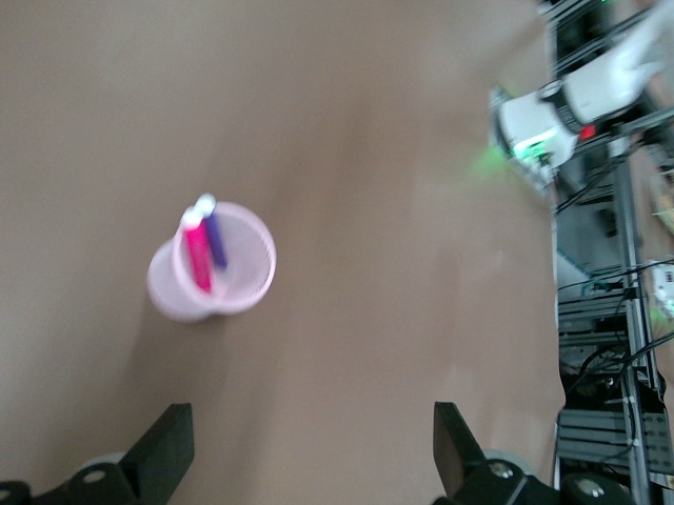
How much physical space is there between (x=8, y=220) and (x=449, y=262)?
0.592 m

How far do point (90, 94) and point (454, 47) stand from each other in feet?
2.598

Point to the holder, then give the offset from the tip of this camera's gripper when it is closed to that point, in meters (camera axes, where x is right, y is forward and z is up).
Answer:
[169,298], offset (-0.150, 0.217, 0.024)

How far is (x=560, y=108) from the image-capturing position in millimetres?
883

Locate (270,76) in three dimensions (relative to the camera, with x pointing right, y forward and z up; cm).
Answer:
(-9.7, 56.4, 25.1)

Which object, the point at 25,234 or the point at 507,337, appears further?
the point at 507,337

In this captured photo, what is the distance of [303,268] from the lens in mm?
517

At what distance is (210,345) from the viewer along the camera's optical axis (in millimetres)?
420

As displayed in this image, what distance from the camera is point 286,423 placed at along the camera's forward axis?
1.473 feet

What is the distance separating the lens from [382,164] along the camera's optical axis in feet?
2.174

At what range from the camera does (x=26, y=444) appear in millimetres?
315

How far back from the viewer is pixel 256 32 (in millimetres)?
570

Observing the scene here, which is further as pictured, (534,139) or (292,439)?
(534,139)

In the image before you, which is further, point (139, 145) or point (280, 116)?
point (280, 116)

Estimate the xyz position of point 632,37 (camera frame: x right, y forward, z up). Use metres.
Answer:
(0.551, 0.765, 0.415)

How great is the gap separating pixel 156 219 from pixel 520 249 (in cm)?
73.0

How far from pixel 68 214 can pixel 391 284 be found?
1.336 ft

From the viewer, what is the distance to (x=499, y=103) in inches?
39.31
